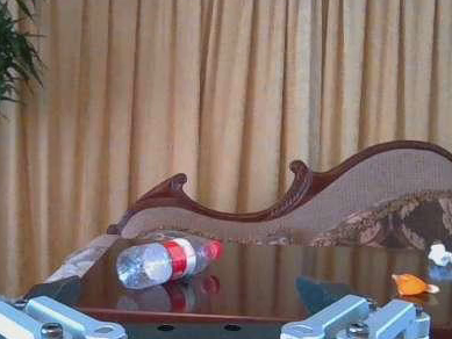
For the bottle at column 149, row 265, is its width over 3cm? Yes.
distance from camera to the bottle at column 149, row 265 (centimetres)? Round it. 67cm.
